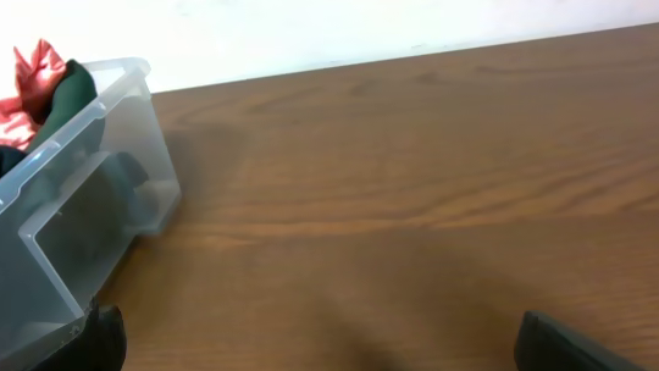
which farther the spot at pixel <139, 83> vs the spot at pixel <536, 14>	the spot at pixel <536, 14>
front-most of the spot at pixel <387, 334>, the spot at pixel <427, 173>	the spot at pixel <387, 334>
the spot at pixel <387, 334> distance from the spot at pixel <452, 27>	47.5 cm
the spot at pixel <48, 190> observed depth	24.7 cm
